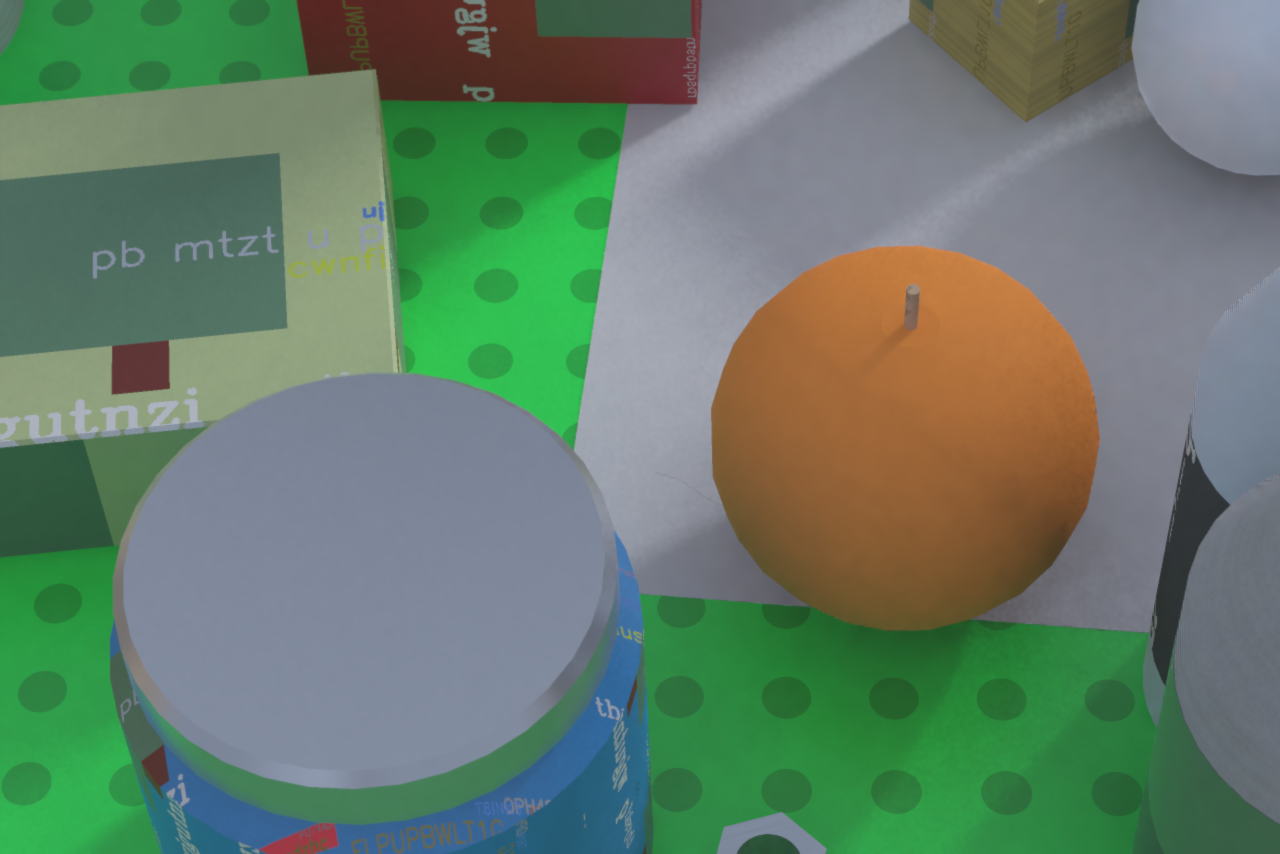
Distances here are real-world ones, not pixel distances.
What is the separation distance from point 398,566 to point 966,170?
223mm

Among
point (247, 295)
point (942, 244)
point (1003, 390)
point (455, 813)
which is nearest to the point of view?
point (455, 813)

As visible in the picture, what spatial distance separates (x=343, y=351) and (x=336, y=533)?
10.4cm

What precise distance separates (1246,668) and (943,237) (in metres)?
0.221

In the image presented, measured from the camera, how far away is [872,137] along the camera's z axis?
2.198 feet

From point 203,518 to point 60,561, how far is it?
0.402 feet

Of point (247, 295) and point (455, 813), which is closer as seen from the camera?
point (455, 813)

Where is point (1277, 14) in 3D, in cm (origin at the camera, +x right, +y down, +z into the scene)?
(13.0, -8.4, 61.7)

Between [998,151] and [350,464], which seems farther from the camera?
[998,151]

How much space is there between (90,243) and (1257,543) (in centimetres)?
26.3

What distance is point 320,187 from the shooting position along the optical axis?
616 mm

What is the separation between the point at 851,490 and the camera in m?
0.543

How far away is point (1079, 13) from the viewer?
654 millimetres

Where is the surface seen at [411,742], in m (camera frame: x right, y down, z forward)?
(-0.035, 0.049, 0.466)

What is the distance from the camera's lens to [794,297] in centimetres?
56.4

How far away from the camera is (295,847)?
477 mm

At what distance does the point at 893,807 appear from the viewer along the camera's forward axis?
0.567 meters

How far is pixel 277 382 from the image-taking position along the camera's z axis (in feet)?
1.920

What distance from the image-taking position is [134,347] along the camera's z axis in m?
0.592

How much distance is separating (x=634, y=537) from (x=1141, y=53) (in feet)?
0.496

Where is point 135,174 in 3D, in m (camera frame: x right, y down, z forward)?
(-0.104, -0.052, 0.619)

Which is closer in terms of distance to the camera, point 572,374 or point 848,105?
point 572,374

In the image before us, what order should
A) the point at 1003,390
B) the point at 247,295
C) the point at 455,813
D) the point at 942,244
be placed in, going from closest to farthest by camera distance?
1. the point at 455,813
2. the point at 1003,390
3. the point at 247,295
4. the point at 942,244
